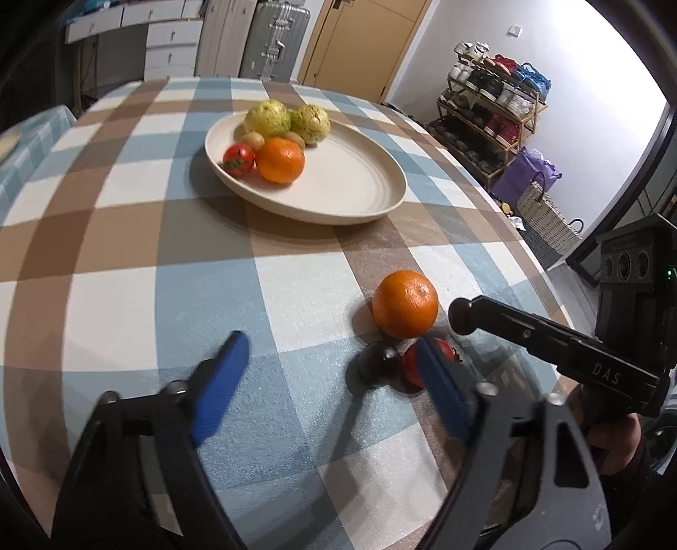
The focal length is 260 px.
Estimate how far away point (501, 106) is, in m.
1.102
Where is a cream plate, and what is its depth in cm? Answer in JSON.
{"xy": [351, 180], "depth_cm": 25.7}
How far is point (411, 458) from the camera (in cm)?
11.2
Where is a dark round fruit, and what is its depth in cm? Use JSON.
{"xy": [379, 365], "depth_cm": 12.5}
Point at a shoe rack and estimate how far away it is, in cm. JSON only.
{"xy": [527, 123], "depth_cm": 107.6}
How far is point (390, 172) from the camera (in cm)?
26.8
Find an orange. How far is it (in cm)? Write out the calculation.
Position in the image: (405, 298)
Endpoints: (404, 270), (404, 338)
Apparent size = 338 - 270 = 68 px
Real size ≈ 4.0 cm
Distance = focal length · real size / apparent size = 260 · 4.0 / 68 = 15.3 cm
